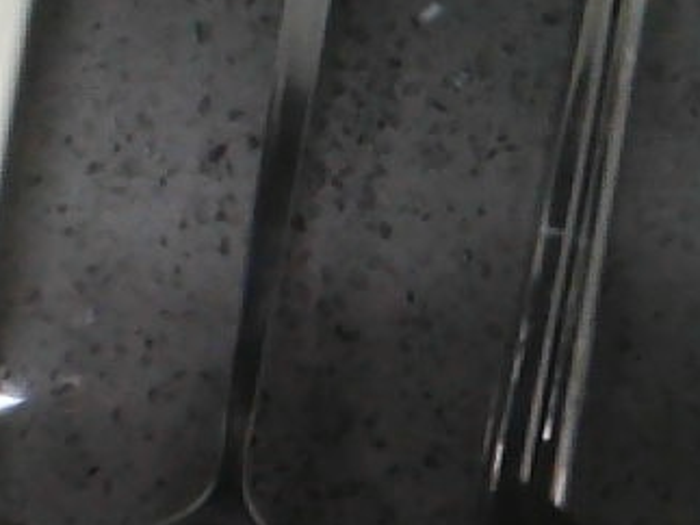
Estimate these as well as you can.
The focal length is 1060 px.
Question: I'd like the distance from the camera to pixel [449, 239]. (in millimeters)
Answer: ~176 millimeters

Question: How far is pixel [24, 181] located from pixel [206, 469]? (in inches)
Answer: ~2.1 inches

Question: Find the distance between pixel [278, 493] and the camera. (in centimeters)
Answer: ~17.3 centimeters

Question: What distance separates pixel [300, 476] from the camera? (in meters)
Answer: ~0.173 meters

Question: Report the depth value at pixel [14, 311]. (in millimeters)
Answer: ~166 millimeters

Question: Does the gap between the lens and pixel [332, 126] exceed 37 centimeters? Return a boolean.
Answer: false

